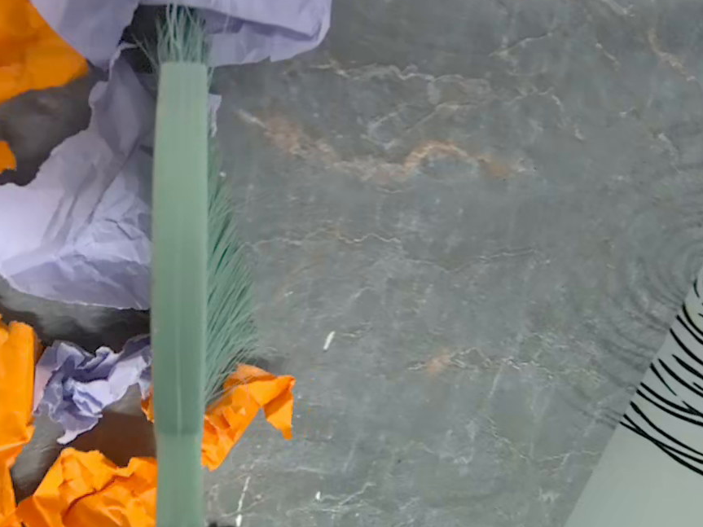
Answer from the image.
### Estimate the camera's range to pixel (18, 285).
approximately 14.4 cm

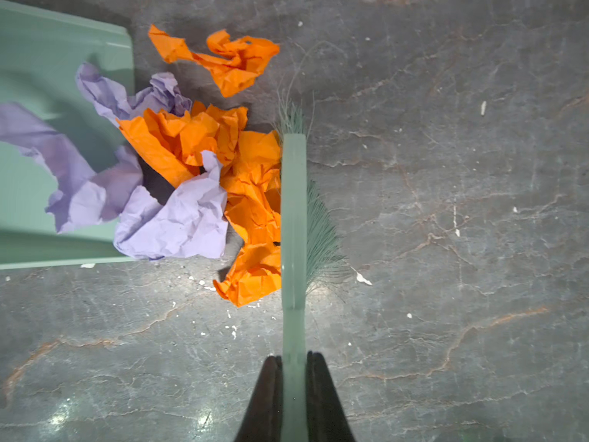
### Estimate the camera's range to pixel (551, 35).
approximately 18.1 cm

